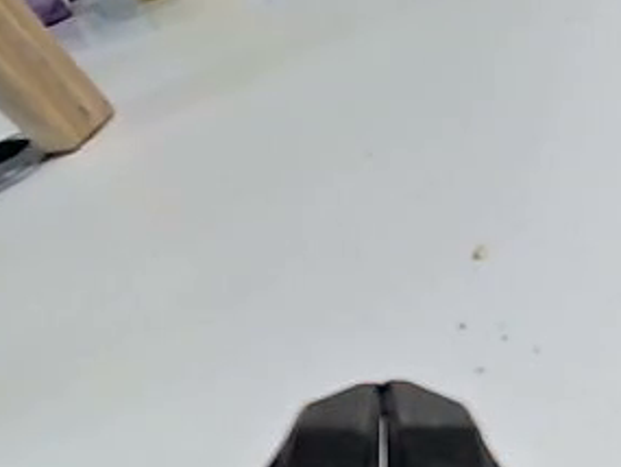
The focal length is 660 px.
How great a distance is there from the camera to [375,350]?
14.8 cm

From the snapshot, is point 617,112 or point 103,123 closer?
point 617,112

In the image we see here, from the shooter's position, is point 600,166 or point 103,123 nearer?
point 600,166

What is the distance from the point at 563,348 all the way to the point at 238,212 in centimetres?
12.1

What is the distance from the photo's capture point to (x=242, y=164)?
0.820 feet

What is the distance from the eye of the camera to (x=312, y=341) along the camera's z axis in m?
0.158

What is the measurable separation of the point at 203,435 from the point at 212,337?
0.034m

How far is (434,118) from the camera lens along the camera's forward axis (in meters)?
0.229

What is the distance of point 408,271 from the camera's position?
6.61 inches

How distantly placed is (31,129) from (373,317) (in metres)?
0.214

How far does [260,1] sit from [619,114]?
0.878 feet

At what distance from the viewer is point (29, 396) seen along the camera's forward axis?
0.177 metres

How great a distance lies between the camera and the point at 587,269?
14.7 cm

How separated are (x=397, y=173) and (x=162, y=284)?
0.257 feet

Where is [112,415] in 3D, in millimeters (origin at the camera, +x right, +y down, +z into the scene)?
(-49, 44, 160)

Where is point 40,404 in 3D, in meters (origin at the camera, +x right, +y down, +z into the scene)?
(-0.070, 0.044, 0.173)

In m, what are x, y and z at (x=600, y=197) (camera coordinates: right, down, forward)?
(0.073, -0.009, 0.166)

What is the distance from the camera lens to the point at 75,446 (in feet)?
0.507

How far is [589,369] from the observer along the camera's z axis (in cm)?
12.4

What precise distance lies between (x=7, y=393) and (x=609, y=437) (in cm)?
15.3
